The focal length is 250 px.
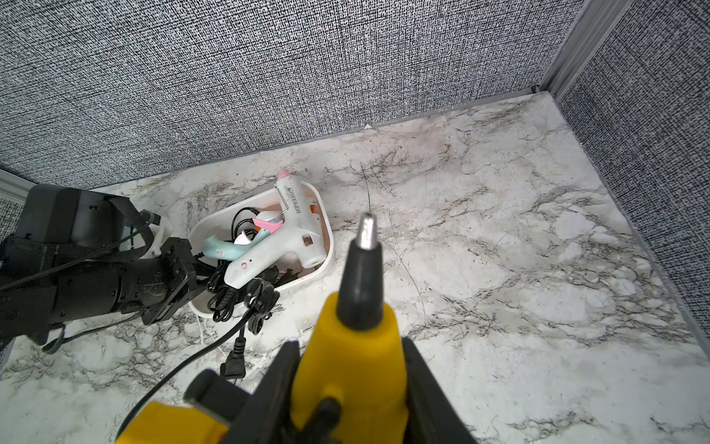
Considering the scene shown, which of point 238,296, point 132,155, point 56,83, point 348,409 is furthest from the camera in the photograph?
point 132,155

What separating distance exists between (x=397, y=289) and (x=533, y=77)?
0.49 metres

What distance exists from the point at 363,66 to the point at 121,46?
0.38m

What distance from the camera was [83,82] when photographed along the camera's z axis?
0.42 m

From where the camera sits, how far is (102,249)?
0.24 m

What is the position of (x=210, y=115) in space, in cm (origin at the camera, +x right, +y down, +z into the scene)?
(-26.8, -18.6, 49.2)

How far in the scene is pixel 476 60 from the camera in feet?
1.51

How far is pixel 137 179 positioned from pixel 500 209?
78.6 cm

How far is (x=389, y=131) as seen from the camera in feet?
1.74

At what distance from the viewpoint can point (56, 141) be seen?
51.2cm

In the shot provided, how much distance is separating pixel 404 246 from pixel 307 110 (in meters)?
0.32

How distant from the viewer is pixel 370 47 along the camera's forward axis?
1.377ft

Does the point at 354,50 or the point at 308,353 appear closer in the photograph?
the point at 308,353

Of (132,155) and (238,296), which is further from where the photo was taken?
(132,155)

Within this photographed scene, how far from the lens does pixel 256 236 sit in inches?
16.33

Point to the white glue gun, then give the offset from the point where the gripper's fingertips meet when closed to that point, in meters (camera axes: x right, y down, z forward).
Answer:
[292, 226], offset (-0.082, -0.036, 0.280)

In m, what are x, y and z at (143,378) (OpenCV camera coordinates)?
(-0.338, 0.253, 0.414)

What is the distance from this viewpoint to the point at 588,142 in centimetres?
47.4
